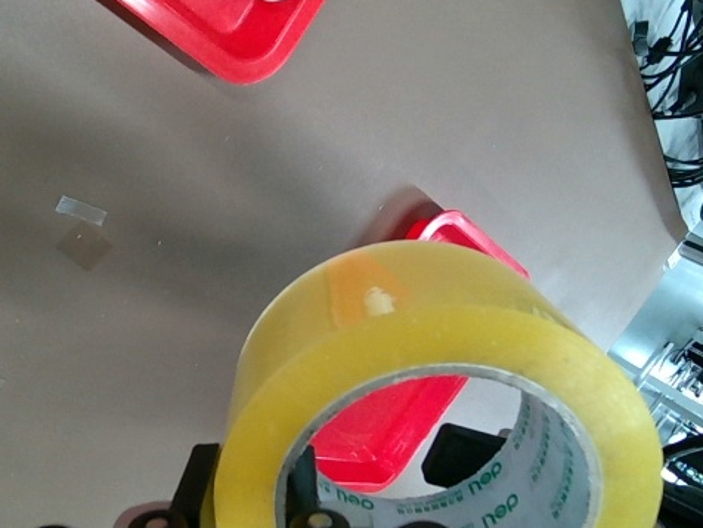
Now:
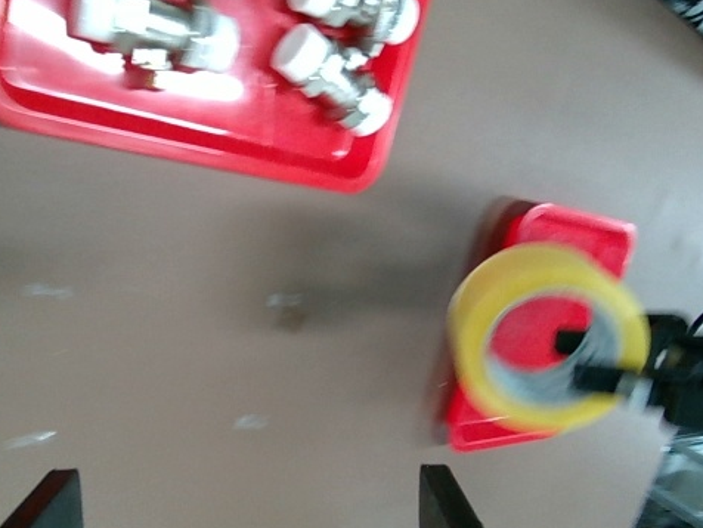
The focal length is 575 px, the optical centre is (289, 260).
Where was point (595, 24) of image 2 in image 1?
[570, 27]
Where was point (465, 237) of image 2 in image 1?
[357, 221]
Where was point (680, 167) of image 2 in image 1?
[584, 235]
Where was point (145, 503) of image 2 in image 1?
out of view
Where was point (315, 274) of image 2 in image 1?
[143, 190]
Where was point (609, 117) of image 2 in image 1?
[545, 146]
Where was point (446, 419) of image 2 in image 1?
hidden
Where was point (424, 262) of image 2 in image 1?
[298, 234]
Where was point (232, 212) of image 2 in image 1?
[30, 32]
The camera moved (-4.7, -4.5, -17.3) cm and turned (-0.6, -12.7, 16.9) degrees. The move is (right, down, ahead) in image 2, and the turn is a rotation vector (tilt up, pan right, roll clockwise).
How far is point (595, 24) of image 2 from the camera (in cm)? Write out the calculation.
Match in image 1: (570, 27)
Lens distortion: small
Corrected for the turn = (570, 27) rotated by (0.6, 12.7, -16.9) degrees = (652, -114)
Parallax in y = -114 - 24 = -138 px
Pixels from centre = -114 - 260 = -374 px
Depth = (focal length × move down - pixels from centre × move ahead) / parallax = (575 × (-4.5) - (-374) × (-17.3)) / (-138) = (-2587.5 - 6470.2) / (-138) = -9057.7 / (-138) = 65.6 cm
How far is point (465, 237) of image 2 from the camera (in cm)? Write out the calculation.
Match in image 1: (357, 221)
Lens distortion: small
Corrected for the turn = (357, 221) rotated by (0.6, 12.7, -16.9) degrees = (474, 175)
Parallax in y = 175 - 237 = -62 px
Pixels from centre = 175 - 260 = -85 px
Depth = (focal length × move down - pixels from centre × move ahead) / parallax = (575 × (-4.5) - (-85) × (-17.3)) / (-62) = (-2587.5 - 1470.5) / (-62) = -4058 / (-62) = 65.5 cm
